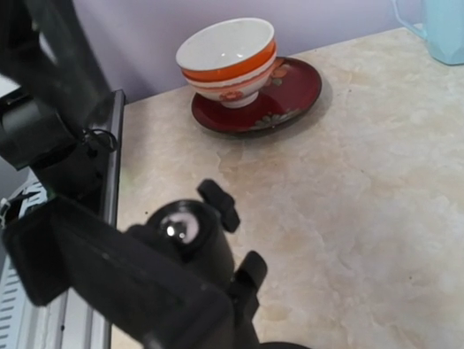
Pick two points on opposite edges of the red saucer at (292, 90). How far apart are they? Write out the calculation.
Real size ≈ 15.3 cm
Edge pixels: (202, 125), (318, 74)
Apparent size = √((318 - 202)² + (125 - 74)²) = 127 px
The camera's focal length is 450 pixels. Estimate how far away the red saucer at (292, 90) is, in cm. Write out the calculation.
Depth = focal length · real size / apparent size = 450 · 15.3 / 127 = 54.2 cm
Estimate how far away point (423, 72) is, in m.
0.491
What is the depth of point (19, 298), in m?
0.438
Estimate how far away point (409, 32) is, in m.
0.559
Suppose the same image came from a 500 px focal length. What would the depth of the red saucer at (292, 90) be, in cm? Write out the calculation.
Depth = focal length · real size / apparent size = 500 · 15.3 / 127 = 60.2 cm
